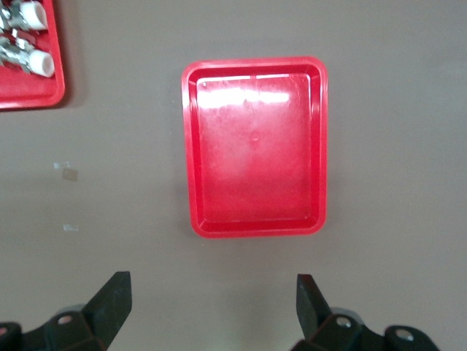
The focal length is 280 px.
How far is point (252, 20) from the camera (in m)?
0.519
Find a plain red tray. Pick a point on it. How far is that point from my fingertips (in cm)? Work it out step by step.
Where the fingertips would meet: at (216, 279), depth ≈ 16.4 cm
Plain red tray: at (255, 112), depth ≈ 54.6 cm
Forward = object depth − fingertip depth = 54.6 − 16.4 = 38.2 cm
Right of the fingertips ≈ 5.0 cm
Down from the fingertips ≈ -18.2 cm
Total distance = √(forward² + right² + down²) = √(38.2² + 5.0² + (-18.2)²) = 42.6 cm
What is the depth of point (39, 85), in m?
0.532
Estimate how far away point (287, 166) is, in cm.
56.3
